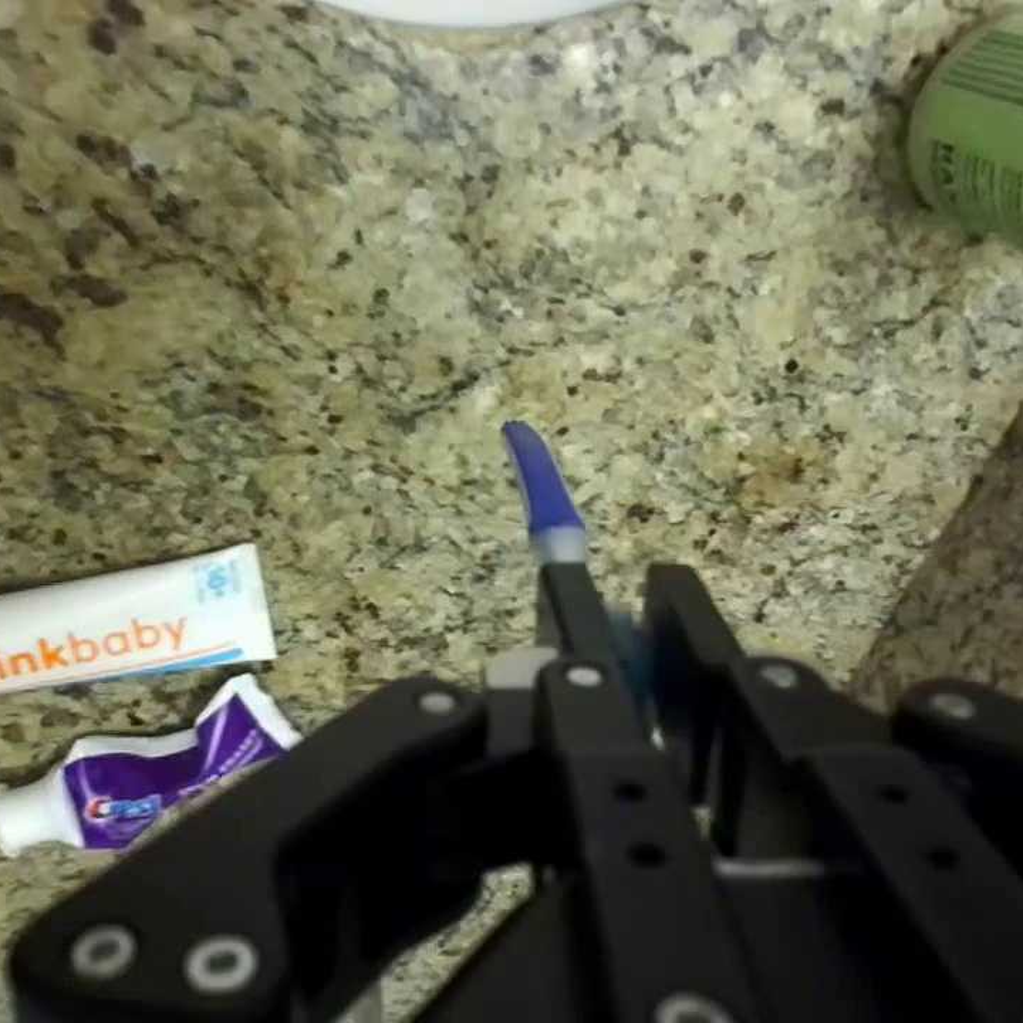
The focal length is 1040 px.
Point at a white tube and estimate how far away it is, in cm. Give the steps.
Pixel: (157, 620)
Endpoints: (29, 591), (48, 686)
Span in pixels = sqrt((48 - 29)^2 + (686 - 591)^2) = 97 px
True span: about 3.7 cm
Distance from the camera = focal length * true span / span in pixels = 1040 * 3.7 / 97 = 39.7 cm
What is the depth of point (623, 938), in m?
0.077
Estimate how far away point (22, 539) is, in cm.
38.6
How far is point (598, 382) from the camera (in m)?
0.381
